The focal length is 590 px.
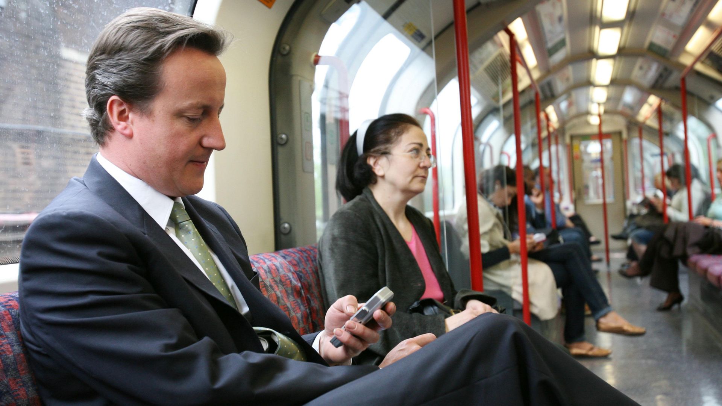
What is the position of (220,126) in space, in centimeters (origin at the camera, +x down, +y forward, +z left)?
(-17, 135, 32)

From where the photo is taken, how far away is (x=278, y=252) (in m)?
2.24

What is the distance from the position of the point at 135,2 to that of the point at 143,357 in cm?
147

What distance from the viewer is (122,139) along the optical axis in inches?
50.7

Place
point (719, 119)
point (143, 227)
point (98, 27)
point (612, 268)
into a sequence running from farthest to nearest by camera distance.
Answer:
point (612, 268)
point (719, 119)
point (98, 27)
point (143, 227)

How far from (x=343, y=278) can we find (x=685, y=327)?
161 inches

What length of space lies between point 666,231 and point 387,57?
177 inches

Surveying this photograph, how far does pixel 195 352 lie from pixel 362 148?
5.29 ft

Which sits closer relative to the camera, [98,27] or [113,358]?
[113,358]

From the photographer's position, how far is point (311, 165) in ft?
9.17

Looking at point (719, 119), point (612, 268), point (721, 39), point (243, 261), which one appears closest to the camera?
point (243, 261)

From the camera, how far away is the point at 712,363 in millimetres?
3803

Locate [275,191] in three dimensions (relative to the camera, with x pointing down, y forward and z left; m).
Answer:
(-0.05, 2.67, 0.39)

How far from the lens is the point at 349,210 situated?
2283 mm

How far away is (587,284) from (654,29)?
454 cm

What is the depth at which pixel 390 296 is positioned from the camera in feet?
4.42

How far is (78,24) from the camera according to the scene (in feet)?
6.04

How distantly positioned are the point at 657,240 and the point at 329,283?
5185mm

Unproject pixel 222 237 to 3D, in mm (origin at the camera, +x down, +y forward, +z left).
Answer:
(90, 1574, 368)

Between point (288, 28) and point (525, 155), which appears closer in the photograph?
point (288, 28)

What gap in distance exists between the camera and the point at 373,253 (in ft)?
7.32

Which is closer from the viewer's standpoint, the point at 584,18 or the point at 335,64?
the point at 335,64

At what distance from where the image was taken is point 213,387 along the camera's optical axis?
104 cm
